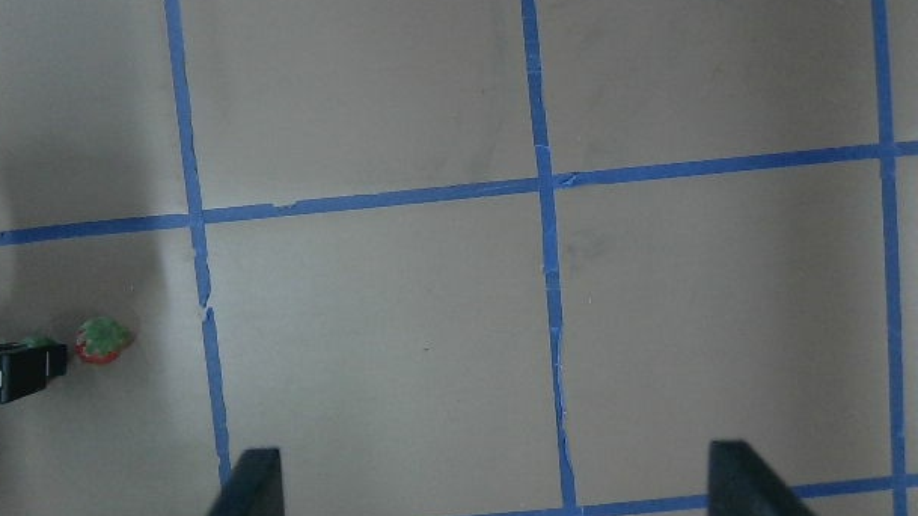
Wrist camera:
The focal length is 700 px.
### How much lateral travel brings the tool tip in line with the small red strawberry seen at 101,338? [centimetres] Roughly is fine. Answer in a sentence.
The arm's lateral step to align the jaws with the small red strawberry seen at 101,338 is 24 cm left.

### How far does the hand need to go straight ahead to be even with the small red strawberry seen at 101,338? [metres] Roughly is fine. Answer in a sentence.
Along the gripper's pointing direction, the small red strawberry seen at 101,338 lies ahead of the fingertips by 0.30 m.

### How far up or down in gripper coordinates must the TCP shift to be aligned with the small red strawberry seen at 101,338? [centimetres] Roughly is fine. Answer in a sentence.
The up/down offset of the small red strawberry seen at 101,338 from the tool axis, in gripper coordinates, is 6 cm down.

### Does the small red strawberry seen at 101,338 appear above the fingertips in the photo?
Yes.

